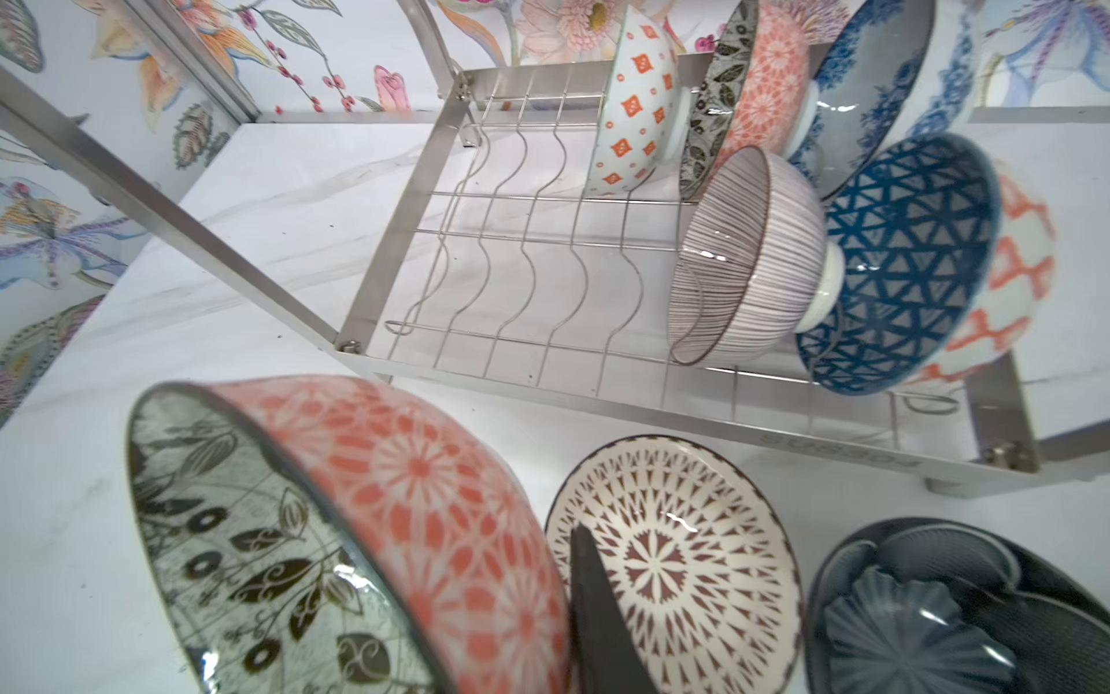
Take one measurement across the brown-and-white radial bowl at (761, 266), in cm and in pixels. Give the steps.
Physical size: about 9.8 cm
Edge pixels: (682, 245), (840, 288)
Apparent size = sqrt((840 - 682)^2 + (288 - 245)^2) = 164 px
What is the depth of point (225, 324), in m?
0.394
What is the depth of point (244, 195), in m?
0.485
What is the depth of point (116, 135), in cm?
48.6
